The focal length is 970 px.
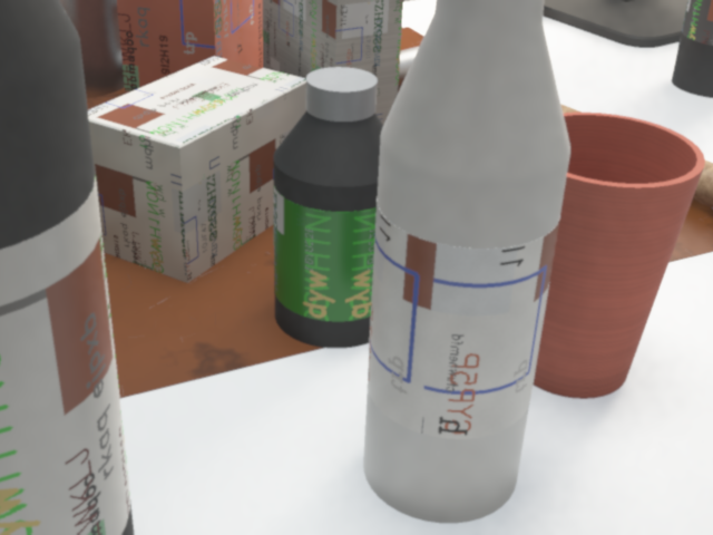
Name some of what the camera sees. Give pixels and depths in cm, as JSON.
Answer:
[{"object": "box", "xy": [192, 163], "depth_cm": 46.1}, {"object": "cup", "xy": [612, 247], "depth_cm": 37.3}, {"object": "bottle", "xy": [328, 212], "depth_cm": 40.9}]

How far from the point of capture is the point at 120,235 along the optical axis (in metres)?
0.498

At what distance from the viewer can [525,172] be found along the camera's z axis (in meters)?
0.286

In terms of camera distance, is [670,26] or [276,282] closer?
[276,282]

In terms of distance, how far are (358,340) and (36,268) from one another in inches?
9.28

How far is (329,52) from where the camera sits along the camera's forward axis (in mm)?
517

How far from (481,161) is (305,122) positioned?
0.477ft

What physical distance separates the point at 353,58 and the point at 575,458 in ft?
0.802

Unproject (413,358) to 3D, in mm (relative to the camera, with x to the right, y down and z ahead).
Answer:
(19, 30, 322)

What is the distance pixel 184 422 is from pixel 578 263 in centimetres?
17.1

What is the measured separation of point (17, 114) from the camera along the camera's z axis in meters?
0.206

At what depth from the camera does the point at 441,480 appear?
0.344 metres

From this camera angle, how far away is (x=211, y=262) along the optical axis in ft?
1.640

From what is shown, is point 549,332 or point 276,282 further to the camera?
point 276,282

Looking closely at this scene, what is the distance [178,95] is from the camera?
0.505 m

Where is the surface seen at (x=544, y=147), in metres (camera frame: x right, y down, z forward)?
(0.056, -0.035, 0.288)

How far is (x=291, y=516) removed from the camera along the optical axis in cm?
35.4
